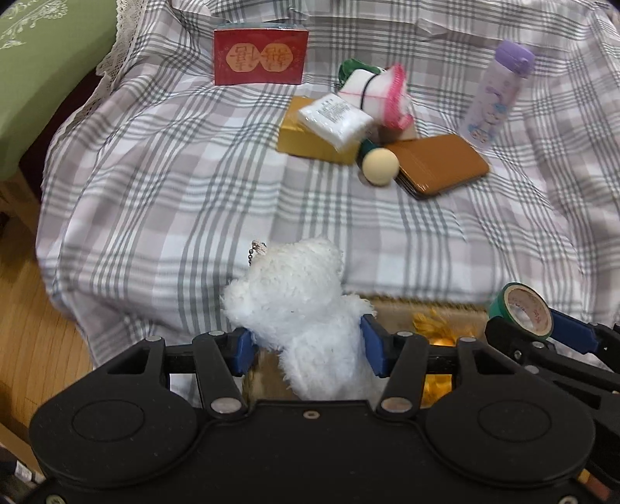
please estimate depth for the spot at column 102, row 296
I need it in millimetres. around 214 mm
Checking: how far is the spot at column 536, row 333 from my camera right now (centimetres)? around 13.6 cm
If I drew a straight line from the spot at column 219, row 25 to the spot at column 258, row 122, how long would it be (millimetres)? around 218 mm
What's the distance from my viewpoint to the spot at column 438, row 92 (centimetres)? around 41.5 cm
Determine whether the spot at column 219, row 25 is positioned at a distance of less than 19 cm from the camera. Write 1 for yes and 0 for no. 0
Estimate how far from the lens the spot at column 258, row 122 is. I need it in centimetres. around 32.9 cm
